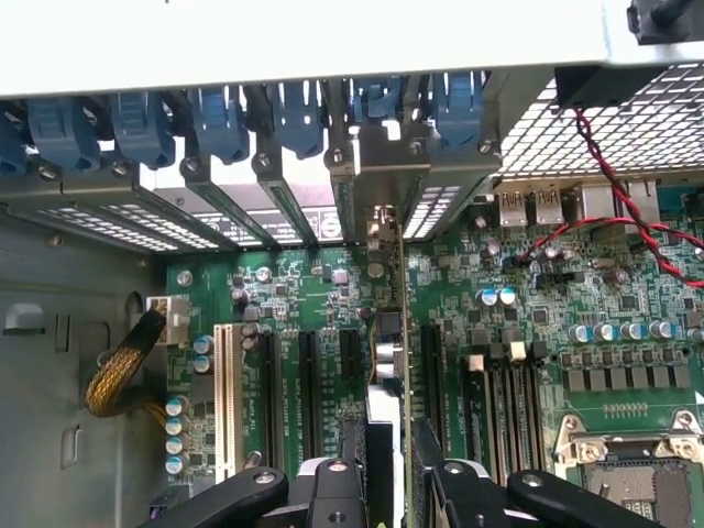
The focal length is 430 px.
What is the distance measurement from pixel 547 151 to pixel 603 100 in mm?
67

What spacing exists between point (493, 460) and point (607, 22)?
0.19 meters

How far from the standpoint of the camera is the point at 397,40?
0.08 meters

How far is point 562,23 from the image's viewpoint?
78 mm

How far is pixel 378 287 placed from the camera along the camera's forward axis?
0.23 meters

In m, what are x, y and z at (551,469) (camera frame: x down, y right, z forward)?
(0.099, 0.099, 0.211)

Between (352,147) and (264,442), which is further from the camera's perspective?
(264,442)

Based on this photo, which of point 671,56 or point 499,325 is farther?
point 499,325

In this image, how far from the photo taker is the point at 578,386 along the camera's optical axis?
21.3 centimetres

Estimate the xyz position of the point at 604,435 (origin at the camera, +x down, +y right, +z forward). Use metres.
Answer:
(0.082, 0.125, 0.211)

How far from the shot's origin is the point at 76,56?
7.9 cm

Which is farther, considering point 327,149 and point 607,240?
point 607,240

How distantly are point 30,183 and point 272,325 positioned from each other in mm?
126

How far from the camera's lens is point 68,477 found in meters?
0.16

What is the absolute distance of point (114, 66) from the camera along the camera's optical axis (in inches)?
3.11

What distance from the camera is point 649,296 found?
221mm

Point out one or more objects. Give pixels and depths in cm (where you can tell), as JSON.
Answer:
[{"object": "green motherboard", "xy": [298, 298], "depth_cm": 22.5}, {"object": "CPU socket", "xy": [633, 474], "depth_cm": 20.8}, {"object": "gpu", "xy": [387, 356]}]
